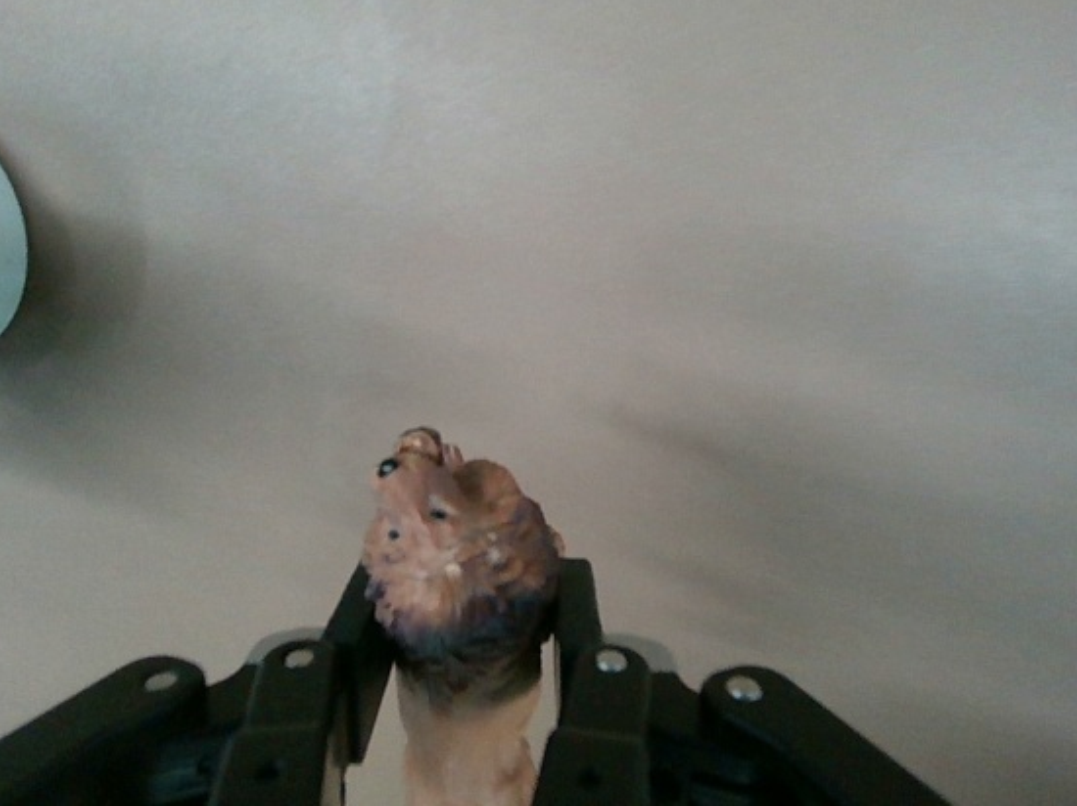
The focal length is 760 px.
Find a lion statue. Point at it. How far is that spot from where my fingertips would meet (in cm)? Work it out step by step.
Where the fingertips would meet: at (473, 631), depth ≈ 16.4 cm
Lion statue: at (459, 542), depth ≈ 11.8 cm
Ahead = object depth - fingertip depth = 11.8 - 16.4 = -4.6 cm
Right of the fingertips ≈ 0.1 cm
Down from the fingertips ≈ -3.1 cm
Distance = √(ahead² + right² + down²) = √((-4.6)² + 0.1² + (-3.1)²) = 5.5 cm
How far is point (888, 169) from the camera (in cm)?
25.5
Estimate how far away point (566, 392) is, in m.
0.29
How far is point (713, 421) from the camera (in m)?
0.28
